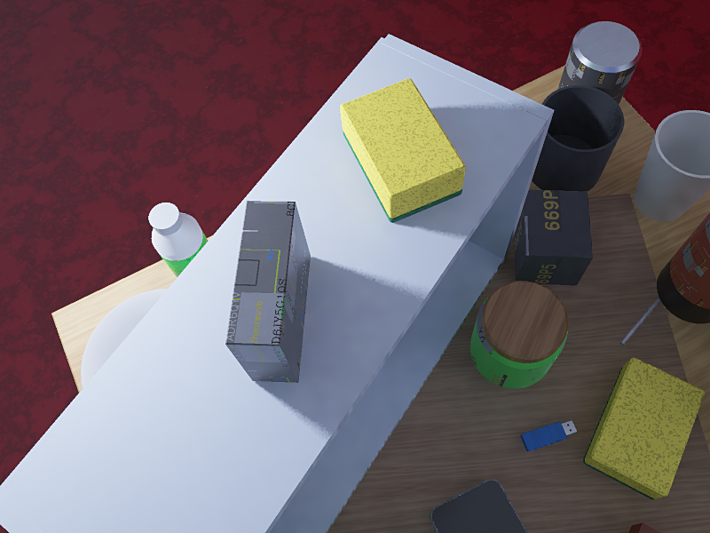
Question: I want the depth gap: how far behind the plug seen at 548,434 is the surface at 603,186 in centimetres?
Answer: 12.6 cm

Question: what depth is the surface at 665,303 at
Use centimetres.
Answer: 70.2 cm

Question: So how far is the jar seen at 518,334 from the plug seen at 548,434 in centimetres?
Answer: 11.8 cm

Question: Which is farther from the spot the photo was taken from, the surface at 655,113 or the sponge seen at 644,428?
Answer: the surface at 655,113

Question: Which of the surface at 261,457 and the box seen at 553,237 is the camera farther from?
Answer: the box seen at 553,237

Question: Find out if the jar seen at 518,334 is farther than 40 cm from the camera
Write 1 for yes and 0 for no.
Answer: 1

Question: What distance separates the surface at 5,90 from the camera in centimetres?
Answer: 189.6 cm

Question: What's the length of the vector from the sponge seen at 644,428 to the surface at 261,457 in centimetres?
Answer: 39.1 cm

